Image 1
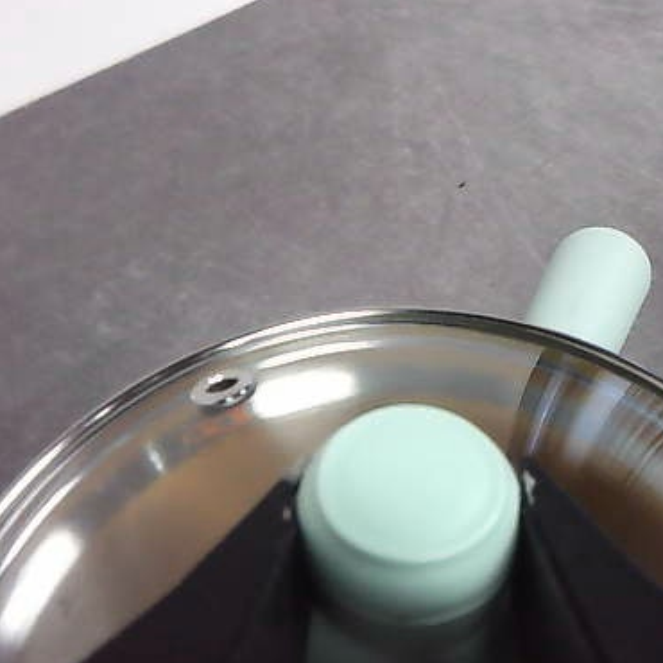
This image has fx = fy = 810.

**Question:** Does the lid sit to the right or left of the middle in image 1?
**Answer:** left

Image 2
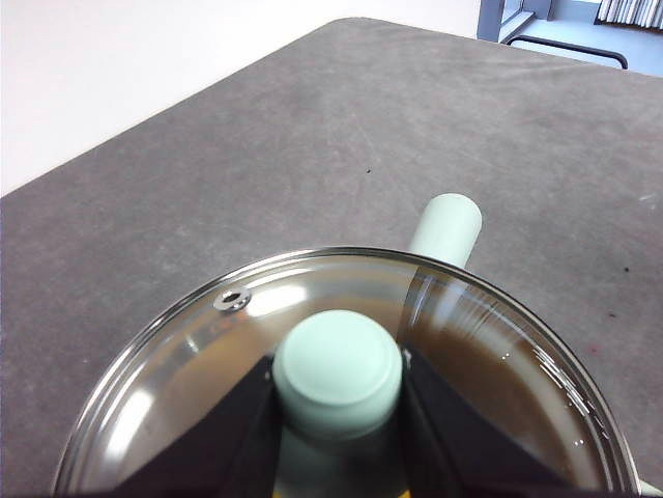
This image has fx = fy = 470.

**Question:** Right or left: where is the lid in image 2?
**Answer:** right

